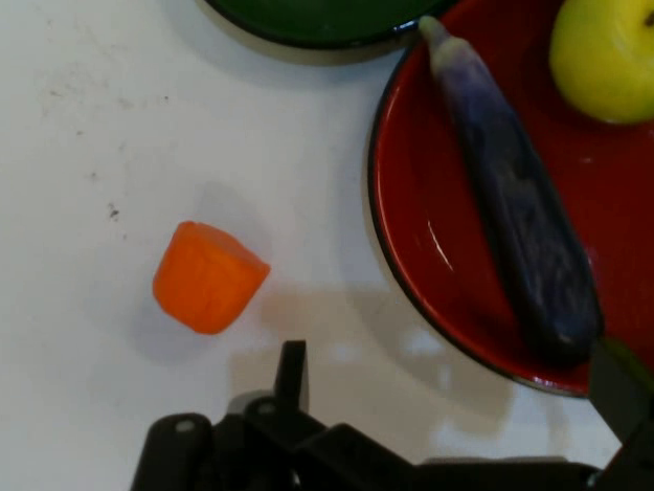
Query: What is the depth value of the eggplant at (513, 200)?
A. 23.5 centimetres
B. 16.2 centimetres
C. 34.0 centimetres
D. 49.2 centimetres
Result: C
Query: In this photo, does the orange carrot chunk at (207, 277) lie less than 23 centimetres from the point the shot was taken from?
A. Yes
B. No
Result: B
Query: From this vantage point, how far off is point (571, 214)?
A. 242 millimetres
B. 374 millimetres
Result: B
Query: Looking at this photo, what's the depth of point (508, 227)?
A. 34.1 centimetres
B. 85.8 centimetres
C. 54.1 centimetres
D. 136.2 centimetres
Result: A
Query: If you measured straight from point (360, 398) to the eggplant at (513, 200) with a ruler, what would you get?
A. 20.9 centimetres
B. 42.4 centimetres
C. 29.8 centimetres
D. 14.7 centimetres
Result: D
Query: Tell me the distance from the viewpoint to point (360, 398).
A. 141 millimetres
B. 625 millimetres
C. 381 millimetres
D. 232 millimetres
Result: C
